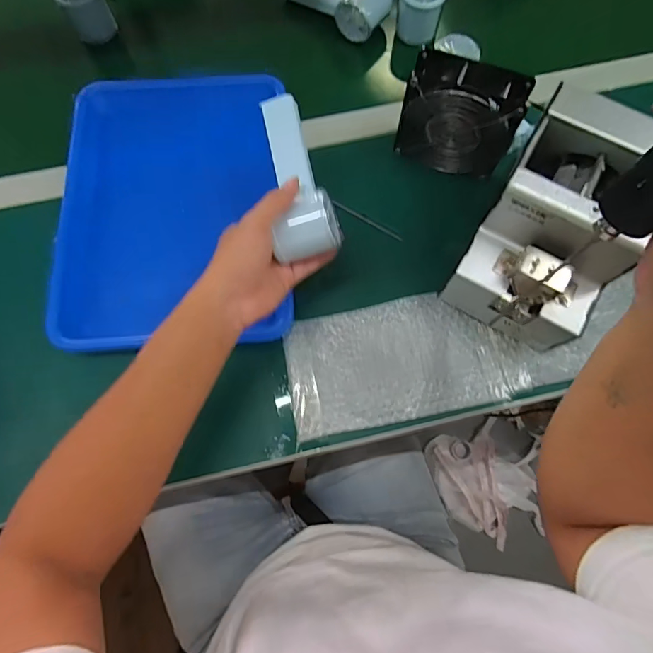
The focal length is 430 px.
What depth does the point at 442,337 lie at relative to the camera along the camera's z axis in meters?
0.455

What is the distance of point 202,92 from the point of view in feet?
1.796

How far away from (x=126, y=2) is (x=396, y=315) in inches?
40.28

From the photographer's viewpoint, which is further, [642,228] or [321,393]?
[321,393]

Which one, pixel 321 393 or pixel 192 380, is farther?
pixel 321 393

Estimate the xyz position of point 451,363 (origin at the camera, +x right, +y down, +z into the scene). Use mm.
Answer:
(129, 38, 447)

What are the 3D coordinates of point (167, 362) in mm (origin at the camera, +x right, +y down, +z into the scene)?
(-119, 27, 327)

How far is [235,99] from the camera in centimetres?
55.8

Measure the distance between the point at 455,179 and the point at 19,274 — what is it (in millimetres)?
533

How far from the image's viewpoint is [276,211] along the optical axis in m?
0.361

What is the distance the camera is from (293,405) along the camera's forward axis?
1.462 feet

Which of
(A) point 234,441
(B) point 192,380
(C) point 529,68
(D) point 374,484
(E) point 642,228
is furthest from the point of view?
(C) point 529,68

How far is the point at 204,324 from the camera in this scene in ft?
1.108

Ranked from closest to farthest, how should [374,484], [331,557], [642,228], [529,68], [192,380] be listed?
[642,228]
[192,380]
[331,557]
[374,484]
[529,68]

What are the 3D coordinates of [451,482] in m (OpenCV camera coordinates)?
(0.309, 0.386, 1.074)

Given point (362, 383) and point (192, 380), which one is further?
point (362, 383)

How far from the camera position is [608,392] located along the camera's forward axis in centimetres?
26.8

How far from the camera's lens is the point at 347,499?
1.877ft

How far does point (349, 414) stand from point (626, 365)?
0.819 ft

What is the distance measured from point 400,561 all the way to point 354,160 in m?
0.443

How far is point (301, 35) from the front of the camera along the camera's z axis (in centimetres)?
65.1

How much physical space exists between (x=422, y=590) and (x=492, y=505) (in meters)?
0.800

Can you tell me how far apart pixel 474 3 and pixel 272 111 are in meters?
1.091
